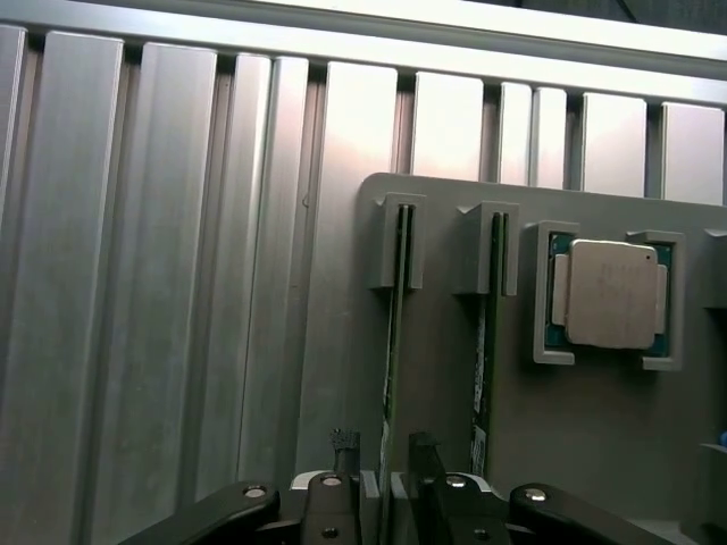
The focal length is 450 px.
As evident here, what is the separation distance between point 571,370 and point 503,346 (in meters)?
0.032

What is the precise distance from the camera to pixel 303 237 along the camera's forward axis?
0.625ft

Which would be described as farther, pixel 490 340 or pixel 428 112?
pixel 428 112

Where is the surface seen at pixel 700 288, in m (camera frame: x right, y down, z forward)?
(0.151, 0.005, 0.198)

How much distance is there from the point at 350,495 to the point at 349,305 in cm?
9.4

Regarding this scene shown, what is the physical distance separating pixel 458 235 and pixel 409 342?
50mm

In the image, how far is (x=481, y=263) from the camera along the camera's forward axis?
16.8cm

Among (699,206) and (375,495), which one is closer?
(375,495)

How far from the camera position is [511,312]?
188 millimetres

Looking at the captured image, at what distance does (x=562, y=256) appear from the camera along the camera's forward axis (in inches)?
7.10

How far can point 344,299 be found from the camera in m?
0.188

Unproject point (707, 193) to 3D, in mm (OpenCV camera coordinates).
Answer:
(162, -40, 208)

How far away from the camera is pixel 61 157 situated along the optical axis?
0.184m

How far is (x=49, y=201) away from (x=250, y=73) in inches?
3.91

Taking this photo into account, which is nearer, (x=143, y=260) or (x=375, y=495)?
(x=375, y=495)

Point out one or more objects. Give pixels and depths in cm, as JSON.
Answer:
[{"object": "ram", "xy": [391, 342], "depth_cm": 17.0}, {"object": "grey holder", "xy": [591, 432], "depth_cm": 18.9}]

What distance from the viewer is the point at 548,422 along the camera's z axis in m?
0.187

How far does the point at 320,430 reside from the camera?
18.3 cm
